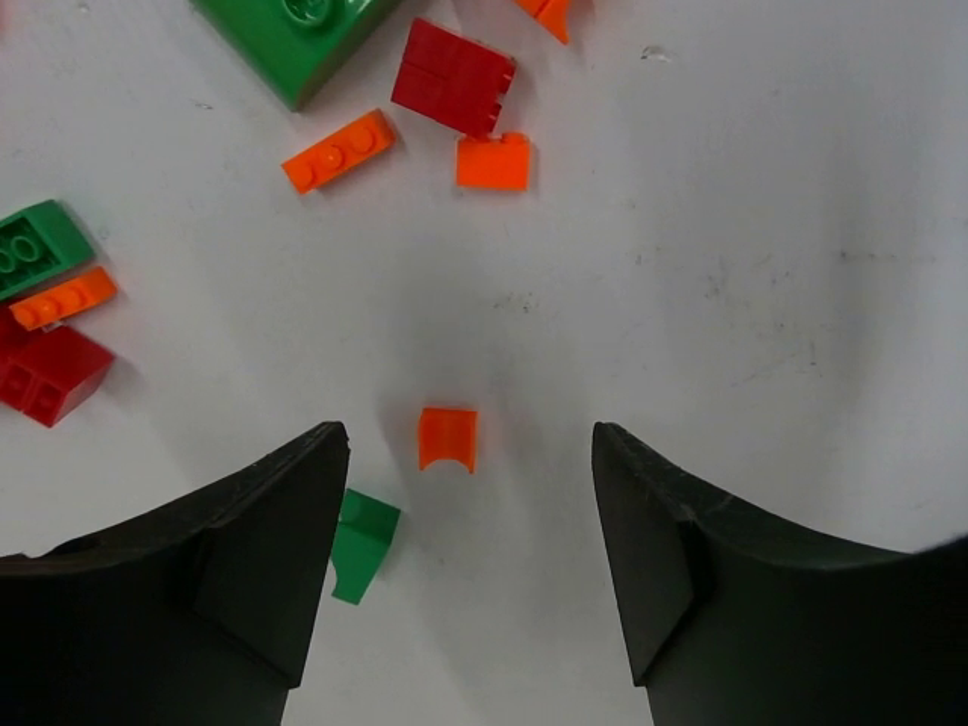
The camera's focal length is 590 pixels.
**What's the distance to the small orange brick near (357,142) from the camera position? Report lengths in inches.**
4.9 inches or so.

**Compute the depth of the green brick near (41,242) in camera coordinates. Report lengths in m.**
Roughly 0.143 meters.

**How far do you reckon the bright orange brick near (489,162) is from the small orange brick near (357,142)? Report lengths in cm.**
2.8 centimeters

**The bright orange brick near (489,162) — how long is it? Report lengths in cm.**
That's around 1.5 centimeters.

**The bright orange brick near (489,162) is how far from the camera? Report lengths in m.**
0.128 meters from the camera.

